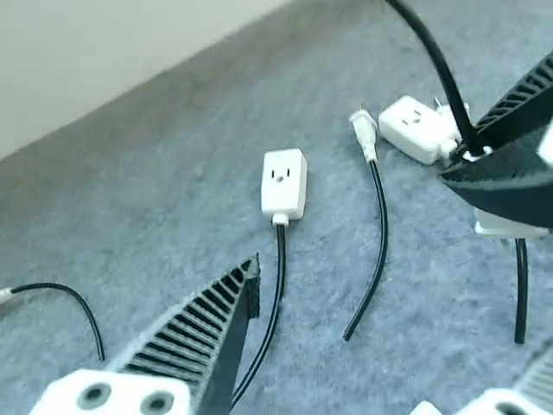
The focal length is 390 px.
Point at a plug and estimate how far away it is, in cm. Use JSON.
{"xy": [285, 166], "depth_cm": 28.2}
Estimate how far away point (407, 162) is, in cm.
27.8
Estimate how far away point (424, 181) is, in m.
0.266
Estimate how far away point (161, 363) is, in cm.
8.4
